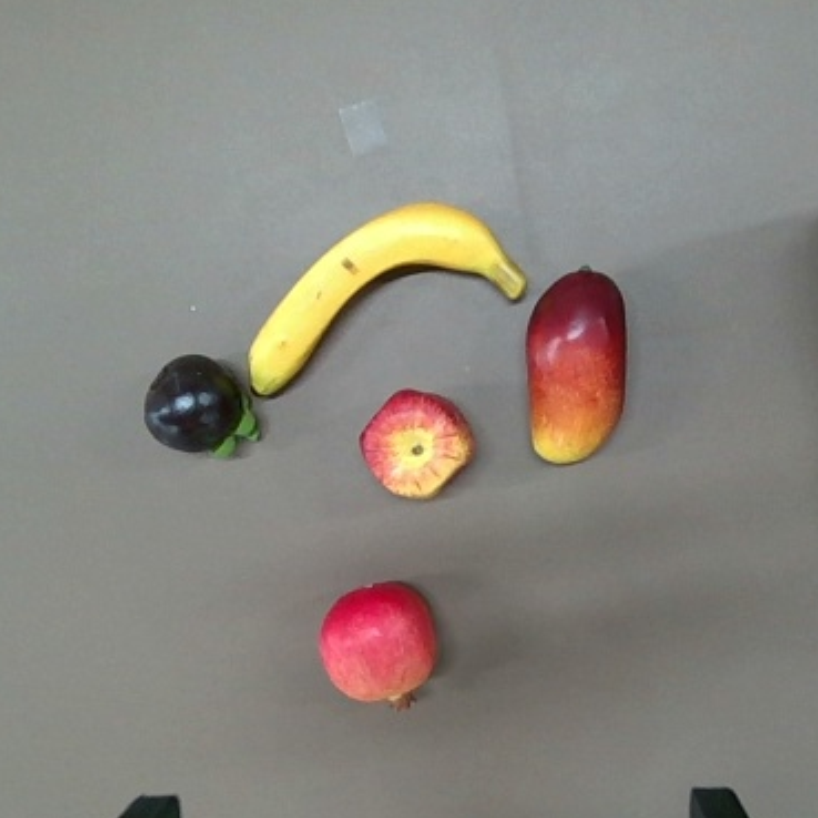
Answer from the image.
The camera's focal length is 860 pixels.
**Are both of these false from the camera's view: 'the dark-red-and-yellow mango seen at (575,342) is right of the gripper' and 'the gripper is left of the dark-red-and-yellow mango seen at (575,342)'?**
no

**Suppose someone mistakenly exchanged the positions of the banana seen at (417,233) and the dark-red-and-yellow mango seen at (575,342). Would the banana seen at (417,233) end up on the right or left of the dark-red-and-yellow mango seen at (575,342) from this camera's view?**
right

